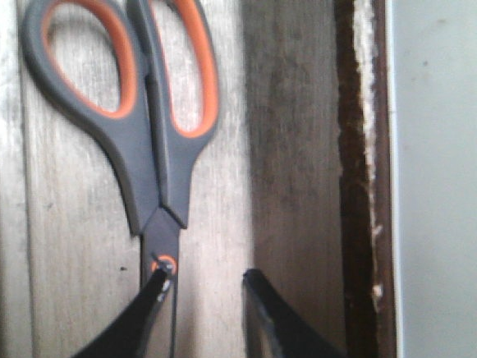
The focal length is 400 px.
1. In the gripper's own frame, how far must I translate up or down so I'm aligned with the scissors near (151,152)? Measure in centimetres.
2.5 up
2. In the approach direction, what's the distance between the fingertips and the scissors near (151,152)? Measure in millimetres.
68
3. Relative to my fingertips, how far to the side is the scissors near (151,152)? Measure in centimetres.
2.8 left
